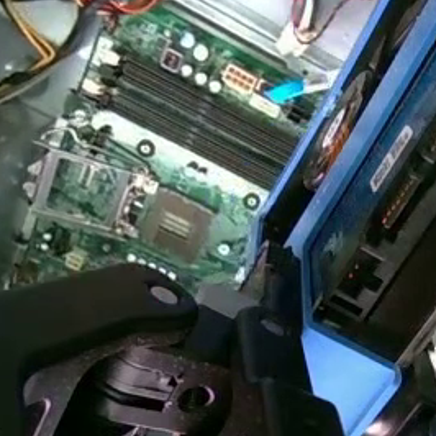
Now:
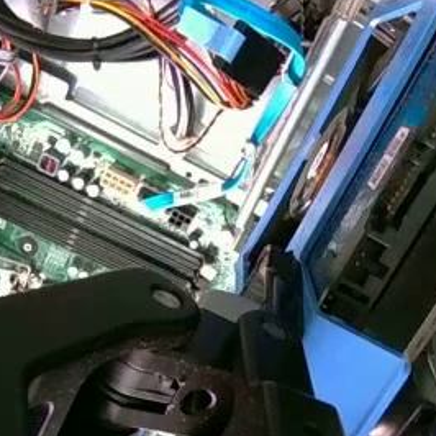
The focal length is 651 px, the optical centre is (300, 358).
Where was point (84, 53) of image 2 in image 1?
out of view
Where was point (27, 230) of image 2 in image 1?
[146, 130]
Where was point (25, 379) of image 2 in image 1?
on the gripper
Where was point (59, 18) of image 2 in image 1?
out of view
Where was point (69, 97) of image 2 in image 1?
out of view
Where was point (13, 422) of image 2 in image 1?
on the gripper
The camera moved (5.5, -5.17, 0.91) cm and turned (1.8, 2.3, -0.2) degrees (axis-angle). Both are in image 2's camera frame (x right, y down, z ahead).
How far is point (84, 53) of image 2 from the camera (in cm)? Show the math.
Match in image 1: out of view, so can't triangulate
Depth ≈ 30.8 cm
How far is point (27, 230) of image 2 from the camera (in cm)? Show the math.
Match in image 1: (146, 130)
Lens distortion: small
Corrected for the turn = (146, 130) rotated by (-1.8, -2.3, 0.2) degrees = (121, 150)
Disparity in x = 121 − 27 = 94 px
Pixels from centre = 121 − 300 = -179 px
Depth = (focal length × move right − pixels from centre × move ahead) / disparity = (651 × 5.5 − (-179) × 0.91) / 94 = (3580.5 − (-162.89)) / 94 = 3743.39 / 94 = 39.8 cm
